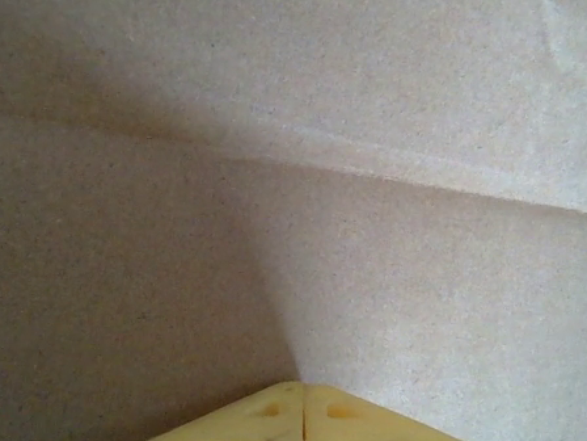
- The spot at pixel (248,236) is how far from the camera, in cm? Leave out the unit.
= 8.7
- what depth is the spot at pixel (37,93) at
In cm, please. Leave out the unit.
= 6.7
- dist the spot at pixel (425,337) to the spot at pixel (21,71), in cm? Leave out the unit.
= 9.3
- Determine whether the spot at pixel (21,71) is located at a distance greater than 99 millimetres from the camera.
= nope
